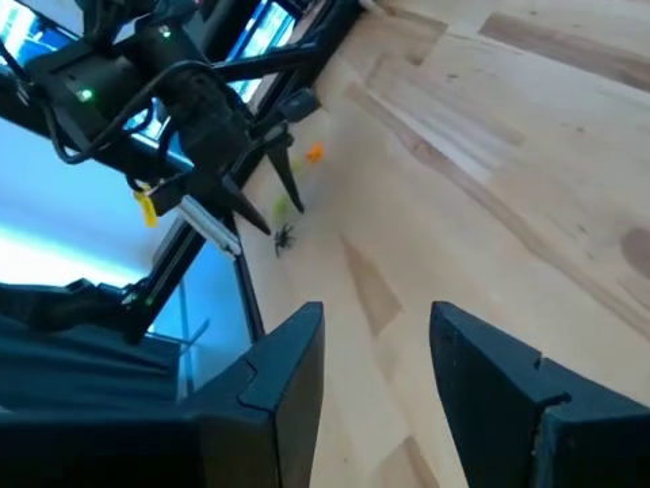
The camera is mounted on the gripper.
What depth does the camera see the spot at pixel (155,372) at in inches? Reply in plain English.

The z-distance from the camera to the spot at pixel (155,372) is 94.4 inches.

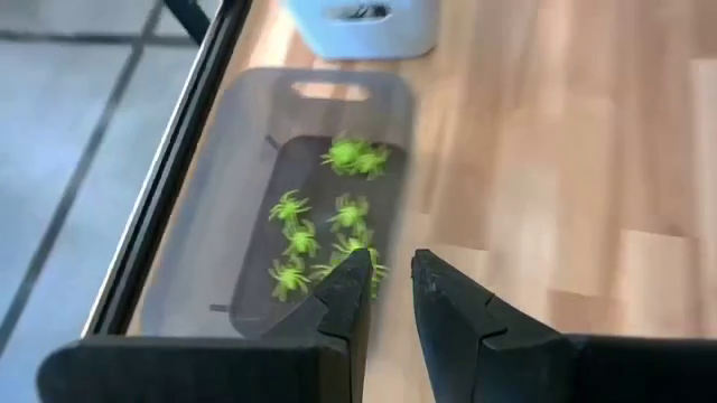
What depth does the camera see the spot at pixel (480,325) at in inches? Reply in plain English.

The z-distance from the camera to the spot at pixel (480,325) is 2.5 inches.

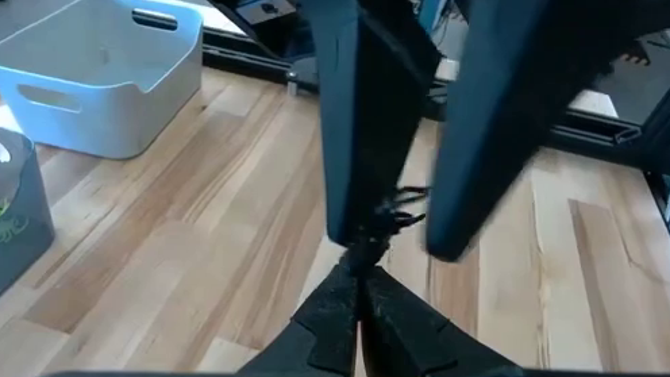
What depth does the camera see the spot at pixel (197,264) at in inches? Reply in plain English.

The z-distance from the camera to the spot at pixel (197,264) is 13.1 inches.

